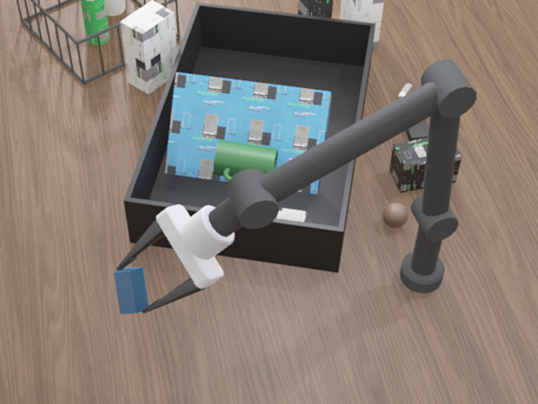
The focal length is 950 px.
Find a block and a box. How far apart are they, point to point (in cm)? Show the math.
Block: at (131, 290), depth ≈ 148.6 cm
Box: at (241, 121), depth ≈ 184.9 cm
Difference in the image plane ≈ 33.6 cm
Depth difference = 184.9 − 148.6 = 36.3 cm
Straight-line distance = √(difference in the image plane² + depth difference²) = √(33.6² + 36.3²) = 49.5 cm
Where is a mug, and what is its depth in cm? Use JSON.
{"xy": [242, 158], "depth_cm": 178.7}
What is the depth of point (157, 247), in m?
1.802
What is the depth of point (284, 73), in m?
2.135
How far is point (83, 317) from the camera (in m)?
1.693
